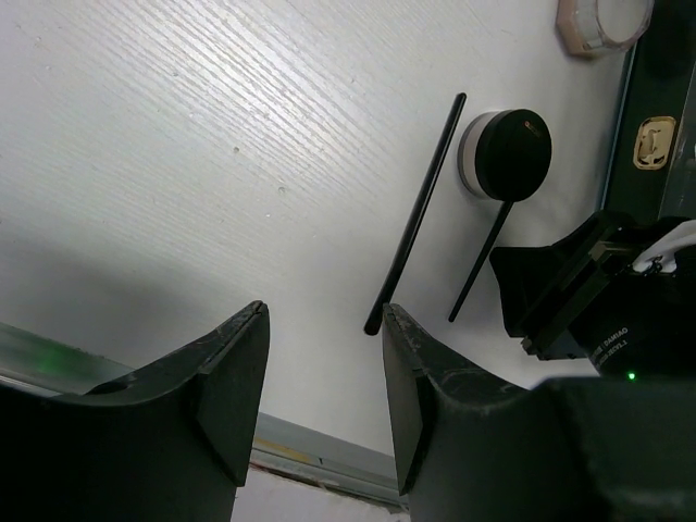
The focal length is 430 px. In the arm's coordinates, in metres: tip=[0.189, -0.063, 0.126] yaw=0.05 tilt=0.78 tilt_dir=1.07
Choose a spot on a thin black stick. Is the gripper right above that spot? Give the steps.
Thin black stick: pixel (373, 323)
Spot straight below the gripper: (241, 250)
Offset right in the image ≈ 0.090 m
Offset up in the image ≈ -0.061 m
Image right, in the arm's axes = (cos(yaw), sin(yaw)) = (cos(0.05), sin(0.05)) = (0.999, 0.050)
Image up, in the arm's axes = (-sin(yaw), cos(yaw)) = (-0.050, 0.999)
Move = offset right * image right + offset up * image up = 0.090 * (0.999, 0.050) + (-0.061) * (-0.050, 0.999) = (0.093, -0.056) m
Goal = tip + move = (0.189, -0.063) + (0.093, -0.056) = (0.282, -0.119) m
Length of the move = sqrt(0.093^2 + (-0.056)^2) = 0.109 m
Lined up (within 0.02 m)? 0.109 >= 0.02, so no
